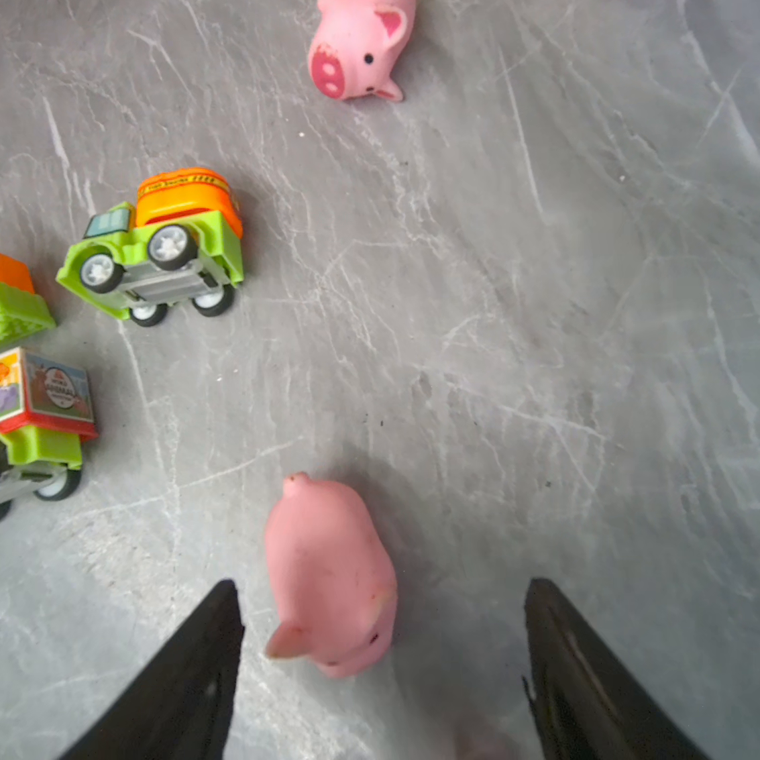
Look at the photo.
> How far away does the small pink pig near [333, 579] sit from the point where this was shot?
0.112m
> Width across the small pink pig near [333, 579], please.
0.032m
